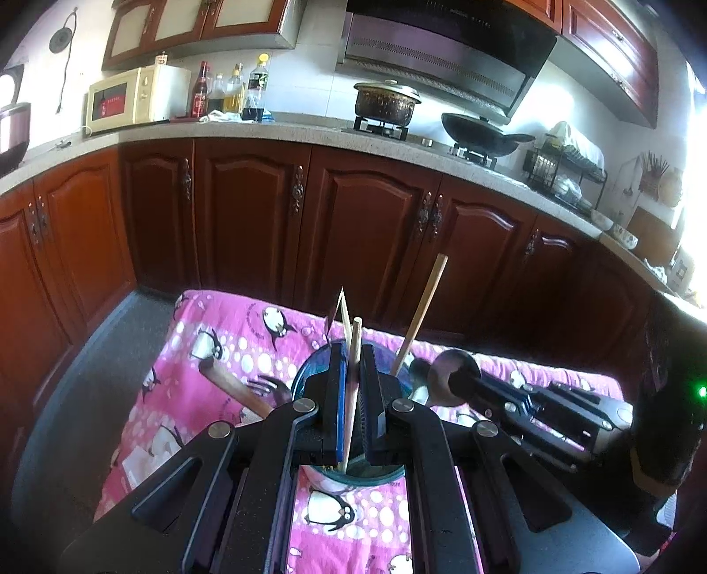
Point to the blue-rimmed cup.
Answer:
(305, 375)

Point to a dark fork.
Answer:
(270, 387)

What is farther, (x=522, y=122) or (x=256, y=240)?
(x=522, y=122)

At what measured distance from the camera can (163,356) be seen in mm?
316

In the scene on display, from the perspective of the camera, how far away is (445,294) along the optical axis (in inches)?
39.16

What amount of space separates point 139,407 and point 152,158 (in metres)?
0.875

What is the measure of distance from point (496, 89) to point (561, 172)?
1.692 ft

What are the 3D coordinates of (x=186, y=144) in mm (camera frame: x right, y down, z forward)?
(-538, -478, 686)

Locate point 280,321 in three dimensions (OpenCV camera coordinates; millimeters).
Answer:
(-96, 45, 367)

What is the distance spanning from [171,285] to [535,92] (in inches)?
80.41

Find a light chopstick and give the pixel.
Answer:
[355, 353]

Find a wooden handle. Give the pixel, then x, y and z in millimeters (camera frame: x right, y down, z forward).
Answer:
(234, 387), at (-49, 42, 105)

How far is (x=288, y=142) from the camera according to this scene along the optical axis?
704mm

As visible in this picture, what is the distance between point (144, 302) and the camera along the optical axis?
3.402ft

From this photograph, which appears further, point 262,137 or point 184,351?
point 262,137

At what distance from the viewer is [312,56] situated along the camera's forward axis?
93.2cm

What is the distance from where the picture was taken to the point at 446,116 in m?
0.861

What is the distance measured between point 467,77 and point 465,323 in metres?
1.138

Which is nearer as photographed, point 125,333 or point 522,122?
point 125,333

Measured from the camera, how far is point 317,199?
0.809m

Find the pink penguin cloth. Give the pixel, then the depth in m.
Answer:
(230, 336), 0.338 m

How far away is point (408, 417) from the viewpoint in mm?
75
